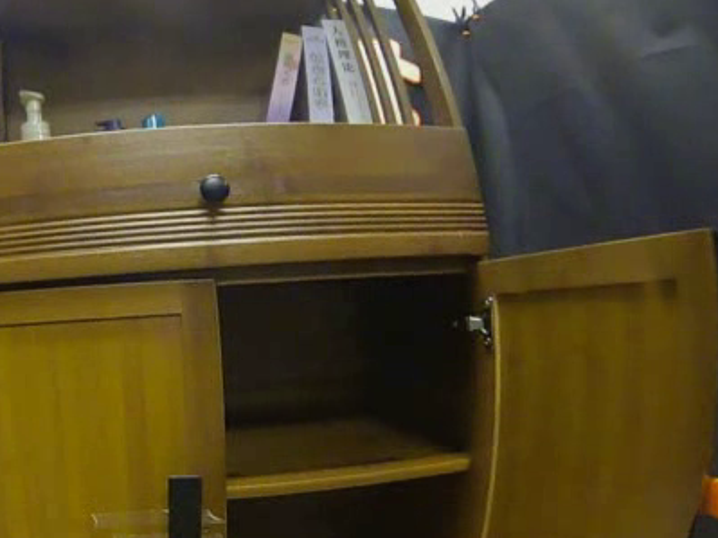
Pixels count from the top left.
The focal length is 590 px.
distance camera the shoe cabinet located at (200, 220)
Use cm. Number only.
47.2
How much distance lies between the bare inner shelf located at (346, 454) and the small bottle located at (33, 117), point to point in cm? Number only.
64.2
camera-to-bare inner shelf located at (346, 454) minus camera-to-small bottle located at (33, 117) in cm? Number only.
-11.1
